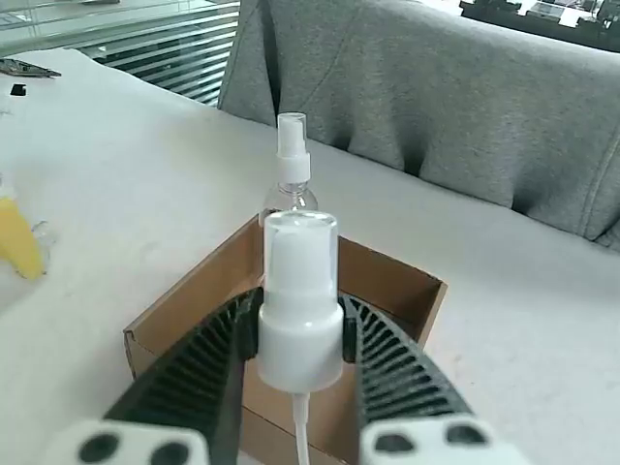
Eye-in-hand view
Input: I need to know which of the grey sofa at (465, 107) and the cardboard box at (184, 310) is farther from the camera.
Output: the grey sofa
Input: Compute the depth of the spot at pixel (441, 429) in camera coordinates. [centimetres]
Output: 7.6 cm
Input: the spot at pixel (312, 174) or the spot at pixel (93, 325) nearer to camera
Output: the spot at pixel (93, 325)
